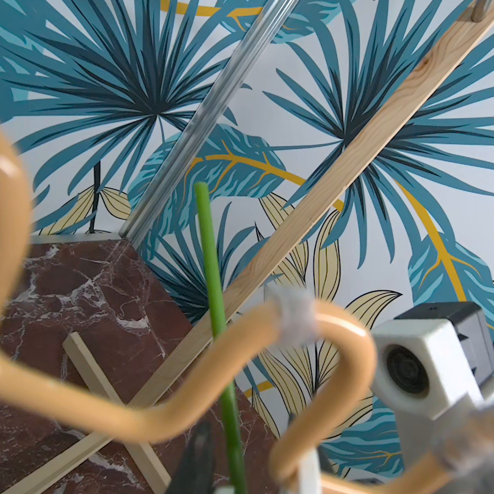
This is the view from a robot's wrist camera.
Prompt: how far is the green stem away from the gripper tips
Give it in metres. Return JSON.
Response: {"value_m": 0.005}

